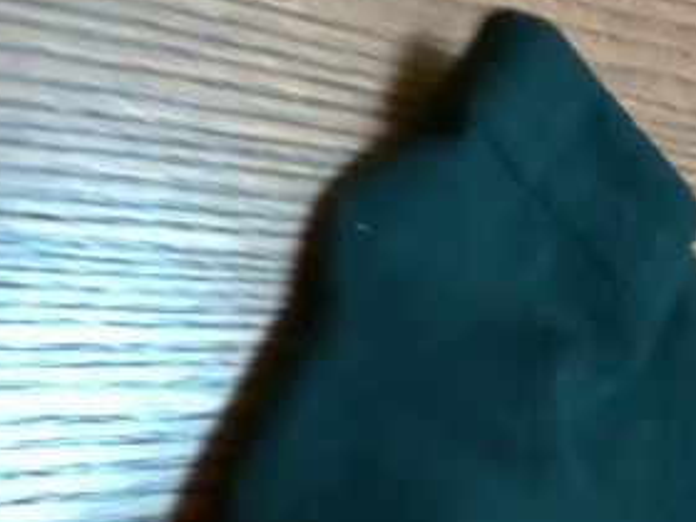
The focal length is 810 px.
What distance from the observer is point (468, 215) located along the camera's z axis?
13.3 centimetres

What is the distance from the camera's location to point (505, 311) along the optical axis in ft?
0.45

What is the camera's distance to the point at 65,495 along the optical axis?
10.2 centimetres

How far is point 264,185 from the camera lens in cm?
12.6

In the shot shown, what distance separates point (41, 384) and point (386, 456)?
0.05 metres

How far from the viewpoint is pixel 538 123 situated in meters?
0.14

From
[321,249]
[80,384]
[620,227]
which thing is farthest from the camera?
[620,227]

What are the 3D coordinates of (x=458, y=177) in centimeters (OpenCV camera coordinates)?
(1.8, -1.3, 13.2)

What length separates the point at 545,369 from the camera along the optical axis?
141 millimetres

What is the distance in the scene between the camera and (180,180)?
0.387 ft

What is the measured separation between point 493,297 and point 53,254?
0.07 m

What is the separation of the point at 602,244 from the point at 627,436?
3.8 centimetres

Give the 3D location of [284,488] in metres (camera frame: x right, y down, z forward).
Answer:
(-0.009, 0.033, 0.113)

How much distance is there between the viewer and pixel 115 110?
11.4 centimetres

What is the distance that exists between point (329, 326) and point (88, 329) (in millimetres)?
36

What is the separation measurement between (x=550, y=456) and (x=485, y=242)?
0.04 metres

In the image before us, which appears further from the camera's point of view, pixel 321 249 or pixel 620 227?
pixel 620 227

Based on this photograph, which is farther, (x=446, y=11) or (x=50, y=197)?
(x=446, y=11)

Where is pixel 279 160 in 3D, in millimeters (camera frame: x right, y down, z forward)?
(-11, -15, 128)

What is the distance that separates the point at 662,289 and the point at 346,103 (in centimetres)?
7.2

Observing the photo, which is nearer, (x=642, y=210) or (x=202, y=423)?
(x=202, y=423)

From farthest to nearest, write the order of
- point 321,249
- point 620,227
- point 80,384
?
1. point 620,227
2. point 321,249
3. point 80,384

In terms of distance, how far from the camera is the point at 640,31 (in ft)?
0.60
